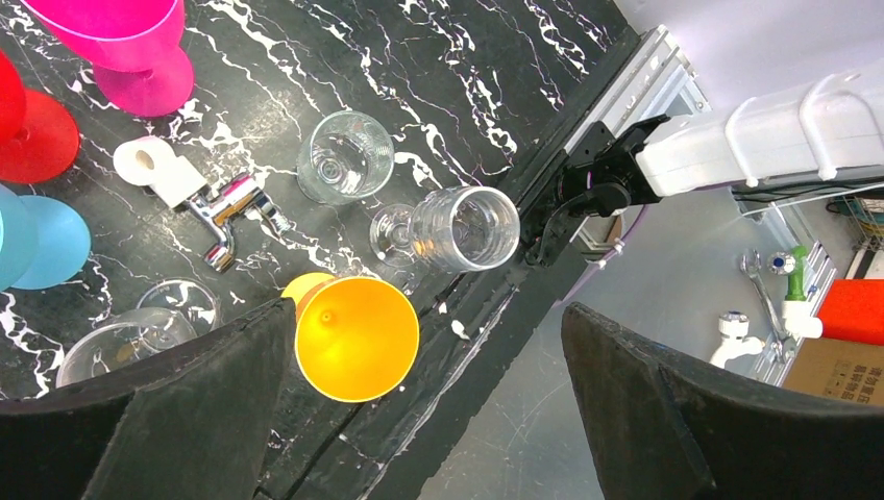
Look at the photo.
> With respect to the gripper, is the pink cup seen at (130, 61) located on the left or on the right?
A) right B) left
B) left
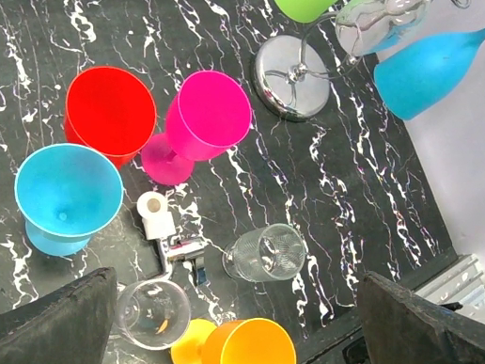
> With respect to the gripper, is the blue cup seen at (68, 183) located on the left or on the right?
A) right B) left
B) left
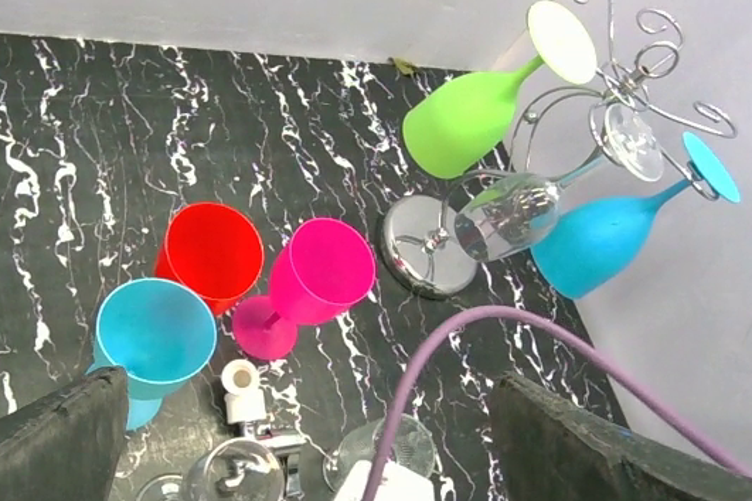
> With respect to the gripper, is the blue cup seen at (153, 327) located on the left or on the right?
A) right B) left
B) left
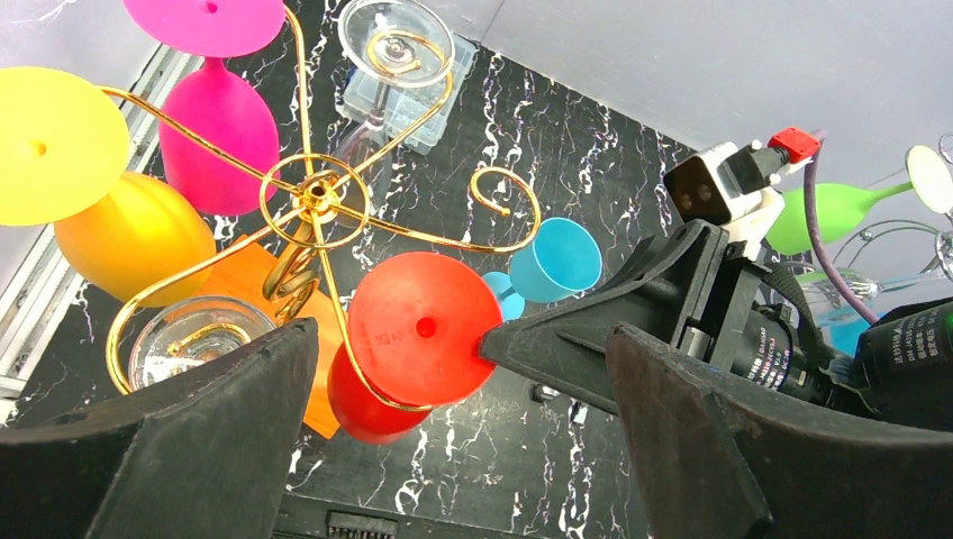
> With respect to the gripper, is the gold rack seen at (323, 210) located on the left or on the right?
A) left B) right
A) left
